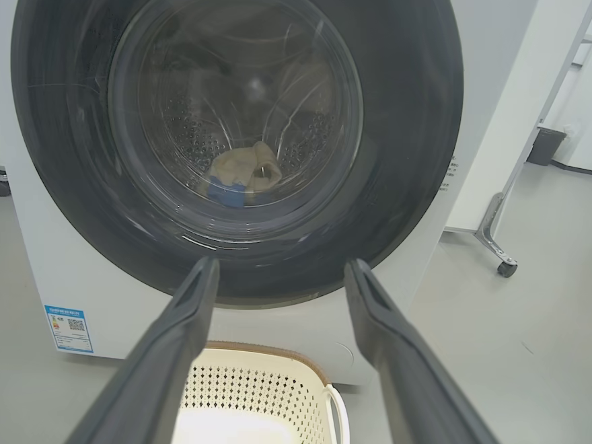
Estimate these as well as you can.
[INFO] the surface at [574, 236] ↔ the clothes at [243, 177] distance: 66.4in
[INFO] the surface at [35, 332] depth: 24.2in
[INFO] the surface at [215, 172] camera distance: 21.1in
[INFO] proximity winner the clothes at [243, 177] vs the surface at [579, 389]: The clothes at [243, 177]
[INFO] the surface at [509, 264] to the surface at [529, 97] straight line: 21.1in
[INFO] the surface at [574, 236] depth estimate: 59.5in
